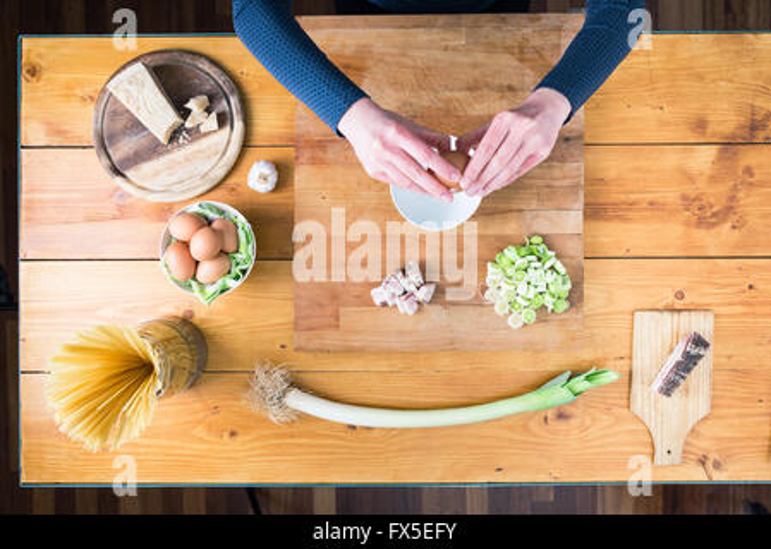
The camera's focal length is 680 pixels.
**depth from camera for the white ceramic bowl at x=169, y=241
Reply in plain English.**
From the viewpoint of this photo, the white ceramic bowl at x=169, y=241 is 99.1 centimeters away.

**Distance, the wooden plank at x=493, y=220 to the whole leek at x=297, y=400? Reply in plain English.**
Measured point to point, the wooden plank at x=493, y=220 and the whole leek at x=297, y=400 are 41.1 centimeters apart.

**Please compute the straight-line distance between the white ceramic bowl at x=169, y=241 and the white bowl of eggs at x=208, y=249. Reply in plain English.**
As the crow flies, the white ceramic bowl at x=169, y=241 to the white bowl of eggs at x=208, y=249 is 8.1 centimeters.

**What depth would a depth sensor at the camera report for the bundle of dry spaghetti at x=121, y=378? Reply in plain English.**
In camera coordinates, the bundle of dry spaghetti at x=121, y=378 has a depth of 91.0 centimeters.

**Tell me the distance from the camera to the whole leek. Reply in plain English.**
In this image, the depth of the whole leek is roughly 105.0 centimeters.

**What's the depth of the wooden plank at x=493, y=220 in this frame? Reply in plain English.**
The range from the camera to the wooden plank at x=493, y=220 is 104.7 centimeters.

